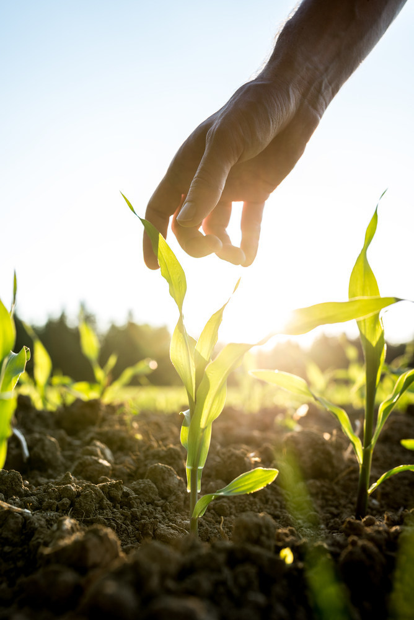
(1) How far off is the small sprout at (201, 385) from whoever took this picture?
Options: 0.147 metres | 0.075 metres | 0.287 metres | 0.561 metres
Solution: 0.287 metres
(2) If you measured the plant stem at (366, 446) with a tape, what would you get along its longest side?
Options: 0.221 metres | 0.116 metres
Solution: 0.116 metres
